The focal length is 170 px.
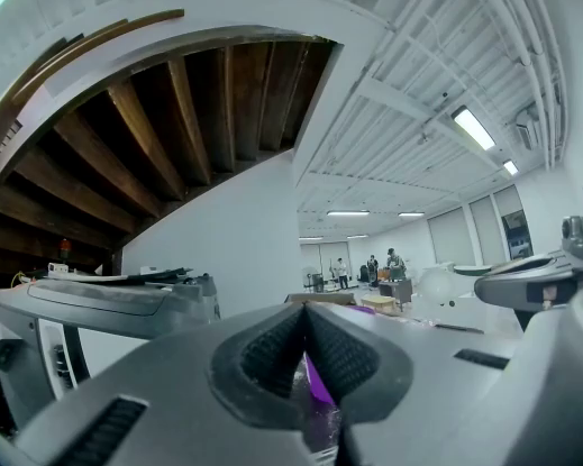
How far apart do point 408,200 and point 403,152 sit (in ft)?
7.073

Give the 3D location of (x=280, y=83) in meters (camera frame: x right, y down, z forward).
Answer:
(-0.097, -1.089, 0.976)

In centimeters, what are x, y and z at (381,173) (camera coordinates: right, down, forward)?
(162.6, -107.0, 271.3)

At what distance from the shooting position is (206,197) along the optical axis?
5.015ft

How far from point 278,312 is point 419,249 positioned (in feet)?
18.891

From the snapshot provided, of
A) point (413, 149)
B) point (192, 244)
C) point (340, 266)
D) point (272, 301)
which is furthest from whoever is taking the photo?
point (340, 266)

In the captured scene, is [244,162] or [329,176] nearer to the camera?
[244,162]

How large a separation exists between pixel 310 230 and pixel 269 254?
123.46 inches

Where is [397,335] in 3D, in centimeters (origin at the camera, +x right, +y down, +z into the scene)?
(4.7, 4.7, 6.3)

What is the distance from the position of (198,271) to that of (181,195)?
693mm

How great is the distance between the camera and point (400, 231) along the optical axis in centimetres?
481.9

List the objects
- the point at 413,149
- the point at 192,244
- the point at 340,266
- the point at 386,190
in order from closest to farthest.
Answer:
the point at 192,244 < the point at 413,149 < the point at 386,190 < the point at 340,266

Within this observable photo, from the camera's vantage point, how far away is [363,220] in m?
4.457

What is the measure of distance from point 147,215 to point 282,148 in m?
1.528

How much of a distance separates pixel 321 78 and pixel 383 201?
3.507 m

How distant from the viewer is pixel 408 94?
1.155 metres

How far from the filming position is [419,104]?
3.860 feet

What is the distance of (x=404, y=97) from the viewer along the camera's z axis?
113.1 cm

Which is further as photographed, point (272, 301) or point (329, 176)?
point (329, 176)

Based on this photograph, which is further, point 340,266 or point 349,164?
point 340,266

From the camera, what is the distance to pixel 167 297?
353mm

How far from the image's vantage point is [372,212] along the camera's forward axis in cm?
427.2

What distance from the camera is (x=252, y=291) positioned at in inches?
62.05
